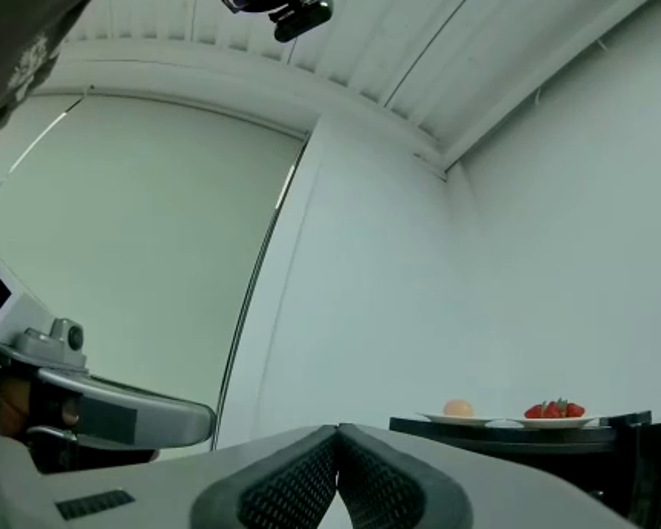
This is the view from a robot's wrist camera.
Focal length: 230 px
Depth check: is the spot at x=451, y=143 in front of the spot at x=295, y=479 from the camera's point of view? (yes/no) no
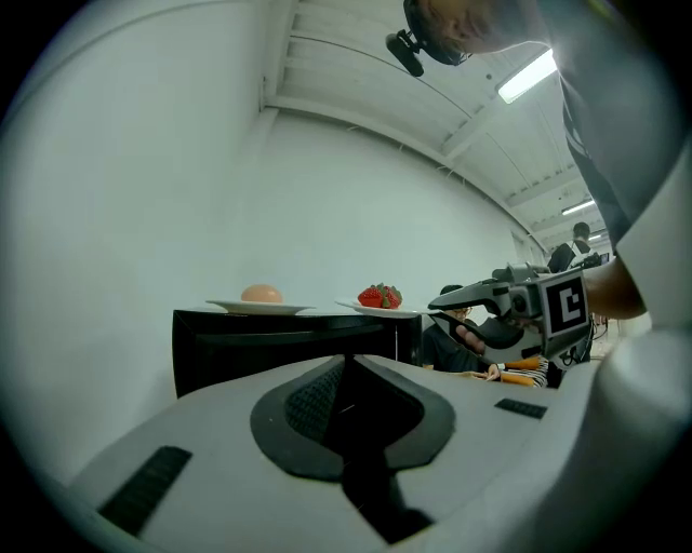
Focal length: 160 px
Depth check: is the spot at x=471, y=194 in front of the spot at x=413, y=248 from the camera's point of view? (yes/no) no
